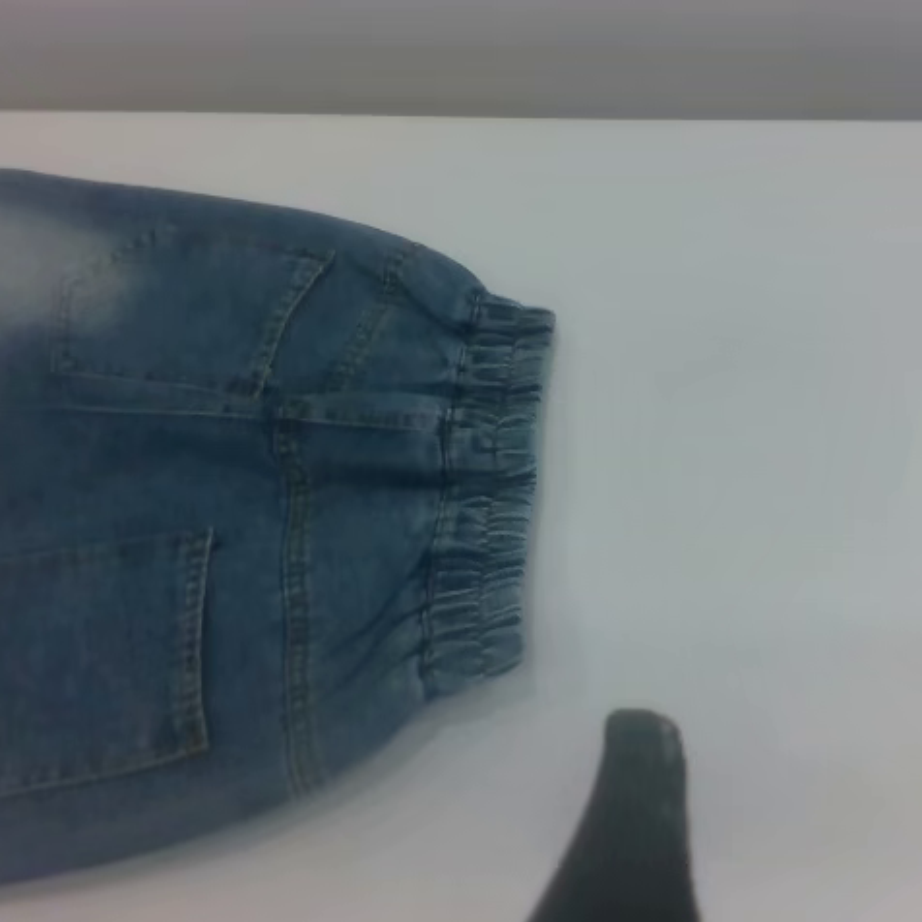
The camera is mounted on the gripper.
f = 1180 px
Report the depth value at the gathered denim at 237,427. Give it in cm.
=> The range from the camera to the gathered denim at 237,427 is 55 cm.
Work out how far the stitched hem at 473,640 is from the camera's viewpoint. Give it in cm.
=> From the viewpoint of this photo, the stitched hem at 473,640 is 49 cm away.
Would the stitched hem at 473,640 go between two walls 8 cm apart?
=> Yes.
